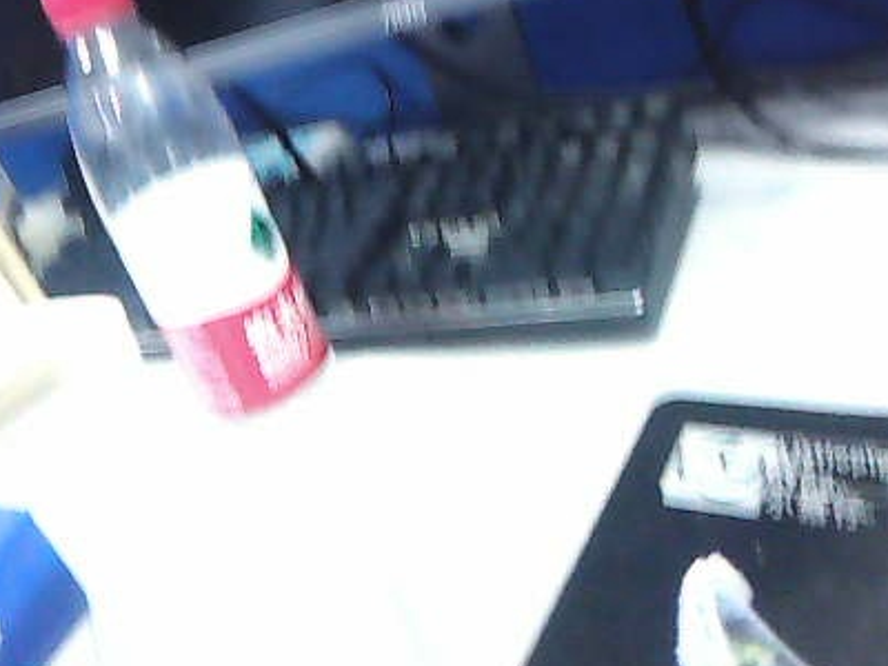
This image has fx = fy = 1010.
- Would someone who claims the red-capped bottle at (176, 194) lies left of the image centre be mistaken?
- No
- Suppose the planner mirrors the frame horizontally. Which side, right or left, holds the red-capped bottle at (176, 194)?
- Right
